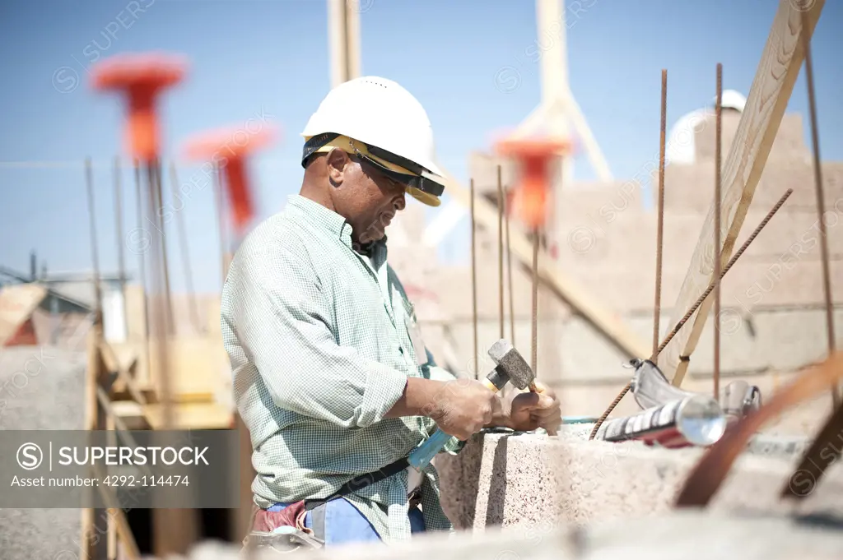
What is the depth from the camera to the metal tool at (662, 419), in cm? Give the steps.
Opposite edges: (599, 426), (727, 421)
Physical size parallel to the image plane ≈ 30.7 cm
Apparent size = √((727 − 599)² + (426 − 421)²) = 128 px
Focal length ≈ 760 px
Depth = focal length × physical size ÷ apparent size = 760 × 30.7 ÷ 128 = 182.3 cm
